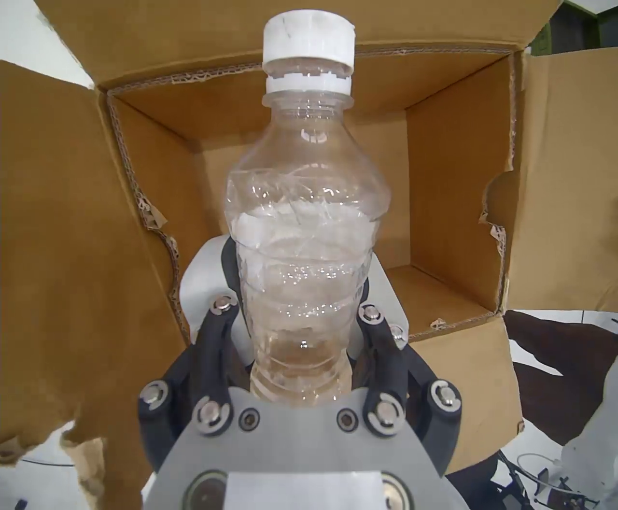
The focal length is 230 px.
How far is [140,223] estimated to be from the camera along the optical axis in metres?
0.157

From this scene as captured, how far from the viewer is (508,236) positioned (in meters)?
0.207

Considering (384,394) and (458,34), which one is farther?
(458,34)

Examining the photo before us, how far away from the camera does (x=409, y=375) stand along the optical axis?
0.242ft

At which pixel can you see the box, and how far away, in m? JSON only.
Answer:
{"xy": [450, 168], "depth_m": 0.245}

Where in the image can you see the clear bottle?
(301, 204)

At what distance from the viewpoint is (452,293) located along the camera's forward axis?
273mm

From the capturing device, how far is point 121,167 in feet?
0.478

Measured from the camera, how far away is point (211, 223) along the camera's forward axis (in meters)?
0.301

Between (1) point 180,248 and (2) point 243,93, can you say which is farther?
(1) point 180,248

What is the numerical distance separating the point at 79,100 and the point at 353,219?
0.164 m

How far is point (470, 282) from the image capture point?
25.5 centimetres

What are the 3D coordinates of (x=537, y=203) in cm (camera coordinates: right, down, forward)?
(21.7, -4.9, 19.6)

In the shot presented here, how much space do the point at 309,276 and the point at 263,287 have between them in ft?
0.056

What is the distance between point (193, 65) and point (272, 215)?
0.437ft

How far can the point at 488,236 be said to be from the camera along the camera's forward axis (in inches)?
8.77

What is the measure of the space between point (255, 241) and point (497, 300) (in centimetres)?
26.9

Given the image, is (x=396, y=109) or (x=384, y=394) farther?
(x=396, y=109)

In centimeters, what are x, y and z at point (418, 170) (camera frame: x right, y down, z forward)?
(15.3, -11.2, 29.2)
